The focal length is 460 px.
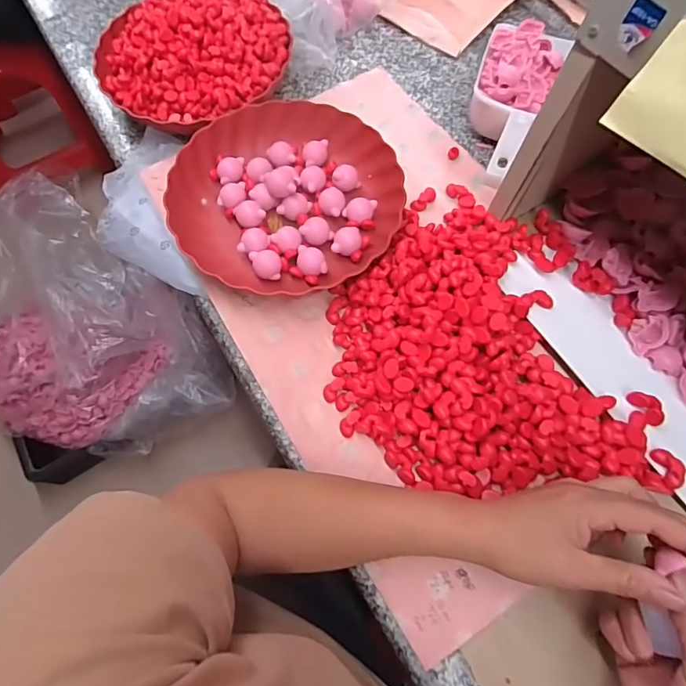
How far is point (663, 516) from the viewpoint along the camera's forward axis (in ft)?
0.996

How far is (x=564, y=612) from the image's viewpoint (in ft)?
1.277

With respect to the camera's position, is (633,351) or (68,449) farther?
(68,449)

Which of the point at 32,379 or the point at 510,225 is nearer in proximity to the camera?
the point at 510,225

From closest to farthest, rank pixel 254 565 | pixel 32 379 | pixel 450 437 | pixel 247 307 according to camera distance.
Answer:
pixel 254 565 → pixel 450 437 → pixel 247 307 → pixel 32 379

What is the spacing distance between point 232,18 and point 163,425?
2.626 feet

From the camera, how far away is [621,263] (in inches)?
18.09

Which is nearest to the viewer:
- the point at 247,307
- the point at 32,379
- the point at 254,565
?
the point at 254,565

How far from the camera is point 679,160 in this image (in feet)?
0.903

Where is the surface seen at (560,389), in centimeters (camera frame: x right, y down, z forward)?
(18.8, 3.8, 42.8)

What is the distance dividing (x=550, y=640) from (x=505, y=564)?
10.8cm

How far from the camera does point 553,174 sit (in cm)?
45.3

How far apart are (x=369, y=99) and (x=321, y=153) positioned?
0.128 m

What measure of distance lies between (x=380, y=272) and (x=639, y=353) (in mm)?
245

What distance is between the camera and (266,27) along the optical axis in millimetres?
535

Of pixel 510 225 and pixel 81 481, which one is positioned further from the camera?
pixel 81 481

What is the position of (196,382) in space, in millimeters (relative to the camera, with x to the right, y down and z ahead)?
(-328, 83, 1010)

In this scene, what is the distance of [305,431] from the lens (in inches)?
17.08

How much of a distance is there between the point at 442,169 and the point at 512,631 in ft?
1.471

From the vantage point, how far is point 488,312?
416 millimetres

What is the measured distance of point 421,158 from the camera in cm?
54.4

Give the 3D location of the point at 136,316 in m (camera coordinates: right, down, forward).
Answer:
(-0.486, -0.065, 1.043)

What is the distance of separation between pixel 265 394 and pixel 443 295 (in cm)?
18.9
